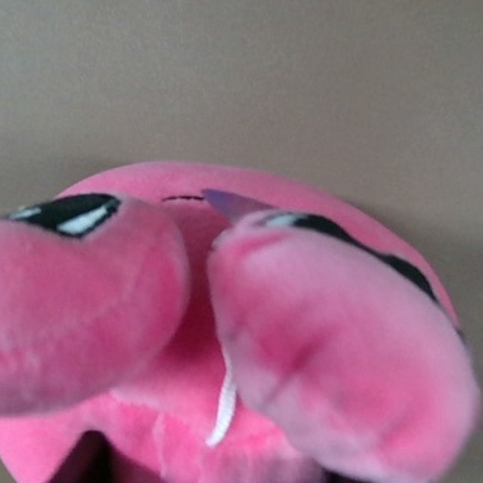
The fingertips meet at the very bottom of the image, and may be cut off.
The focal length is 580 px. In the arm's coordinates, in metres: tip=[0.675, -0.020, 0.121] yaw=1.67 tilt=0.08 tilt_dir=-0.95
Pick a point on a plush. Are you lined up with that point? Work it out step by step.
Plush: at (254, 341)
Where the gripper would land: (226, 462)
Error right in the image ≈ 0.015 m
Error up in the image ≈ 0.058 m
Image right, in the arm's axes = (cos(yaw), sin(yaw)) = (cos(1.67), sin(1.67)) = (-0.099, 0.995)
Image up, in the arm's axes = (-sin(yaw), cos(yaw)) = (-0.995, -0.099)
Move = error right × image right + error up × image up = 0.015 × (-0.099, 0.995) + 0.058 × (-0.995, -0.099) = (-0.059, 0.009) m
New position = tip + move = (0.675, -0.020) + (-0.059, 0.009) = (0.616, -0.011) m
Length of the move = √((-0.059)² + 0.009²) = 0.060 m
Lined up (within 0.02 m)? 0.060 ≥ 0.02, so no
